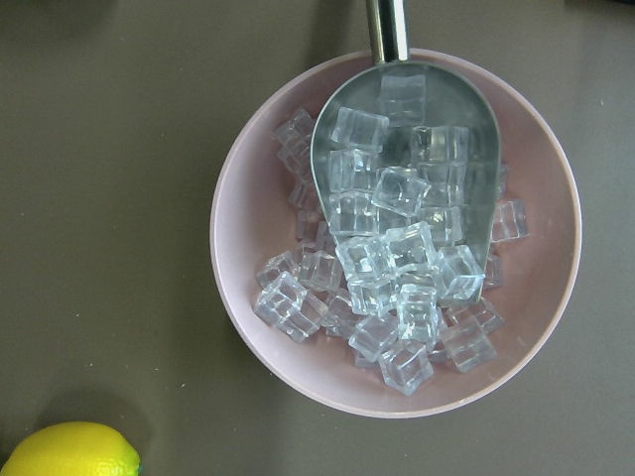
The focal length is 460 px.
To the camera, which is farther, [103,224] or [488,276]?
[103,224]

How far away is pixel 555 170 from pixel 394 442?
0.229 metres

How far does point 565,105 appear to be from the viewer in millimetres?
336

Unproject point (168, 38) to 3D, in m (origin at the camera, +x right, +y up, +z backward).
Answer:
(-0.113, 0.149, -0.345)

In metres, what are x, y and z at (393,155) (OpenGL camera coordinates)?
(0.042, 0.046, -0.260)

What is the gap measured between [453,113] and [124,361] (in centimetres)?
29.7

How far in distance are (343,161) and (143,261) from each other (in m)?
0.186

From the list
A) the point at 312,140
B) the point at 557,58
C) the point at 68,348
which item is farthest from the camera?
the point at 68,348

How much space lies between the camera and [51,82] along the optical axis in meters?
0.349

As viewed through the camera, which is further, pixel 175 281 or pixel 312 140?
pixel 175 281

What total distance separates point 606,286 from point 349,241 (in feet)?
0.702

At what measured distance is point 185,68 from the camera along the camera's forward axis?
34.5cm

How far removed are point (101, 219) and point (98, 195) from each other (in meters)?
0.018

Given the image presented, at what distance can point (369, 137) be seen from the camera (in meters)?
0.255

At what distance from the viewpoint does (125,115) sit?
1.141ft

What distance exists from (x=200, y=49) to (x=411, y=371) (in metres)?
0.272

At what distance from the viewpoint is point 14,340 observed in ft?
1.172

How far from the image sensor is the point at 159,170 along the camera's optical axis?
13.72 inches

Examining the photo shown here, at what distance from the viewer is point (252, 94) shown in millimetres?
344

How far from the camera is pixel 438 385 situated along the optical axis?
0.267m

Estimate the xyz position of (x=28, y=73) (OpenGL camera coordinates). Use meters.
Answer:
(-0.222, 0.124, -0.349)

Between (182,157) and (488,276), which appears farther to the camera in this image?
(182,157)

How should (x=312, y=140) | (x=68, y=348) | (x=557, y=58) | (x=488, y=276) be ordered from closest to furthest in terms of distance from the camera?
(x=312, y=140) → (x=488, y=276) → (x=557, y=58) → (x=68, y=348)
